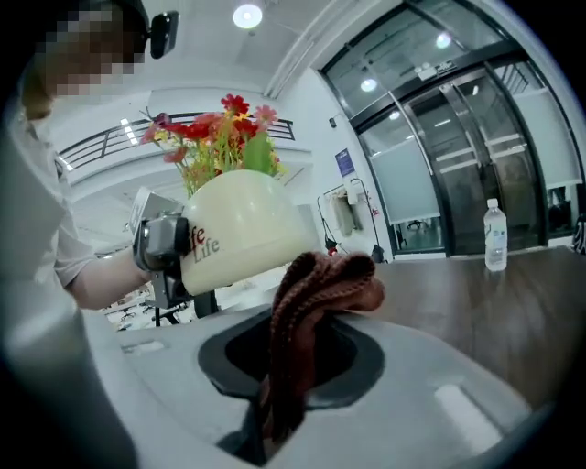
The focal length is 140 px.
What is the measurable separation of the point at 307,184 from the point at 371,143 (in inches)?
63.67

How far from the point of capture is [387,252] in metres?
2.228

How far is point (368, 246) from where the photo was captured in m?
2.238

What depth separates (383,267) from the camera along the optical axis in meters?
0.555

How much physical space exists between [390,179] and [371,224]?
2.844 ft

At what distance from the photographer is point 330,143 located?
2.371 meters

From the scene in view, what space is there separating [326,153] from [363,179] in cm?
96.0

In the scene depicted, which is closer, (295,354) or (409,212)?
(295,354)

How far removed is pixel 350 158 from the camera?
2156mm

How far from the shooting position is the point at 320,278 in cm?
7.9

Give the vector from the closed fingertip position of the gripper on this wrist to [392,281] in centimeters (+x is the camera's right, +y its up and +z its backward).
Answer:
(35.8, -11.5, -31.6)

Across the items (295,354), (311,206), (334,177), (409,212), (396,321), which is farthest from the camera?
(311,206)

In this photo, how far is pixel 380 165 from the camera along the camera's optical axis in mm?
2060

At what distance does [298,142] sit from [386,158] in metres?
1.847

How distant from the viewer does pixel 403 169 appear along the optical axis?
5.828 feet

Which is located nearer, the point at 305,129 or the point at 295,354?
the point at 295,354

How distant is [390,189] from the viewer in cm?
205.2

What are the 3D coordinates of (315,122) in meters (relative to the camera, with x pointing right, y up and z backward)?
(0.444, 2.402, -2.454)

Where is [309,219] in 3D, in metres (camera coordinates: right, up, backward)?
(0.339, 0.366, -3.211)

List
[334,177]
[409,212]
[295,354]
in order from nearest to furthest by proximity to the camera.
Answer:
[295,354] < [409,212] < [334,177]

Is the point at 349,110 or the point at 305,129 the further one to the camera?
the point at 305,129

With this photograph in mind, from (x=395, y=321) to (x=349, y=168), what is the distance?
253.0 centimetres

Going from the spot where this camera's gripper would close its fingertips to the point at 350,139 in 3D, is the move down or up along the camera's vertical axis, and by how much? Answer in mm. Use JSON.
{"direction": "up", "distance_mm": 1716}

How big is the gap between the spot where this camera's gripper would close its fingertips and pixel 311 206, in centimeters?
322.0

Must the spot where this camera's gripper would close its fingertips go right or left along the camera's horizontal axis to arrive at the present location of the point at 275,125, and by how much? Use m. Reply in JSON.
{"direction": "left", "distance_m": 0.450}

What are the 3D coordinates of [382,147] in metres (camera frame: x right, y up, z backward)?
(1.533, 1.524, -1.947)

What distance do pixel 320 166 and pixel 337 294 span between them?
10.012 ft
